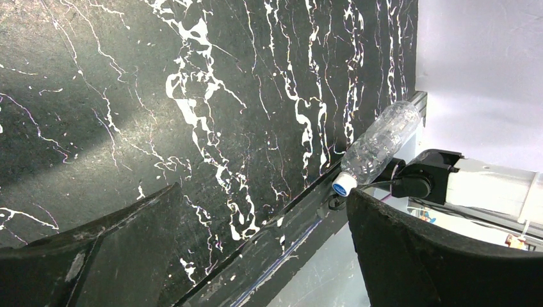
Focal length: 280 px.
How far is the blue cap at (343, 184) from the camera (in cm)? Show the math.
Real span ≈ 3.4 cm
Edges: (336, 191), (352, 176)
Span in the image = √((352 - 336)² + (191 - 176)²) = 22 px
Distance = focal length × real span / span in the image = 280 × 3.4 / 22 = 43.3 cm
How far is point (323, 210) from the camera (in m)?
0.46
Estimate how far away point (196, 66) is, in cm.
24.8
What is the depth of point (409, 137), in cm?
47.5
